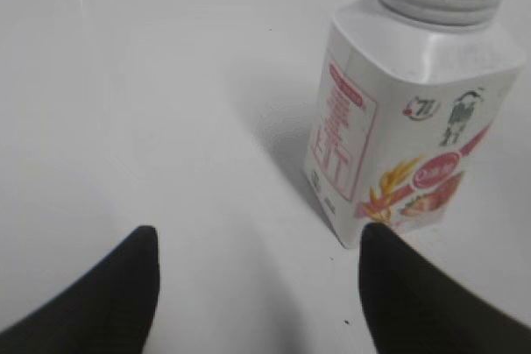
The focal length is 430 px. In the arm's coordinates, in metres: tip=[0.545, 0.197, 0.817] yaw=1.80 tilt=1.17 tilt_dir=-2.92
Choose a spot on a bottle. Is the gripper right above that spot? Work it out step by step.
Bottle: pixel (421, 68)
Spot straight below the gripper: (252, 332)
Error right in the picture ≈ 0.042 m
Error up in the picture ≈ 0.035 m
Picture right, in the arm's axes = (cos(yaw), sin(yaw)) = (cos(1.80), sin(1.80)) = (-0.227, 0.974)
Picture up, in the arm's axes = (-sin(yaw), cos(yaw)) = (-0.974, -0.227)
Move = error right × picture right + error up × picture up = 0.042 × (-0.227, 0.974) + 0.035 × (-0.974, -0.227) = (-0.044, 0.033) m
New position = tip + move = (0.545, 0.197) + (-0.044, 0.033) = (0.501, 0.230) m
Length of the move = √((-0.044)² + 0.033²) = 0.055 m
Lined up (within 0.02 m)? 0.055 ≥ 0.02, so no
